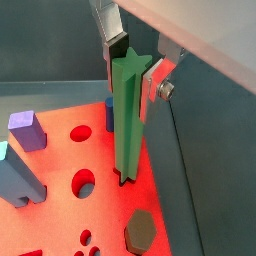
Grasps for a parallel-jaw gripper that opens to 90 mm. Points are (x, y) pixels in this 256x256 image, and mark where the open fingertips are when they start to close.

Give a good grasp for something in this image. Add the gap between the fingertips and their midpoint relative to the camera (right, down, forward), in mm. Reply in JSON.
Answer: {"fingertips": [[6, 152], [50, 117]], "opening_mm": 72, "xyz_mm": [-150, 7, 244]}

